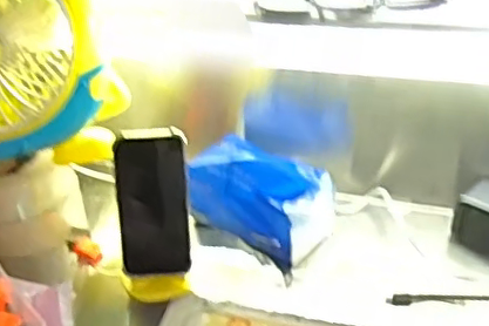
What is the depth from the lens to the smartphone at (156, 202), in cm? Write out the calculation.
Edge pixels: (147, 130), (155, 276)
Physical span across the line of sight ≈ 14.9 cm
Span in the image = sqrt((155 - 147)^2 + (276 - 130)^2) = 146 px
Focal length ≈ 680 px
Distance = focal length * physical span / span in the image = 680 * 14.9 / 146 = 69.4 cm
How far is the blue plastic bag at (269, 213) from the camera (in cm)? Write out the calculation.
Edge pixels: (193, 158), (326, 239)
Physical span across the line of sight ≈ 17.4 cm
Span in the image = sqrt((326 - 193)^2 + (239 - 158)^2) = 156 px
Distance = focal length * physical span / span in the image = 680 * 17.4 / 156 = 75.8 cm
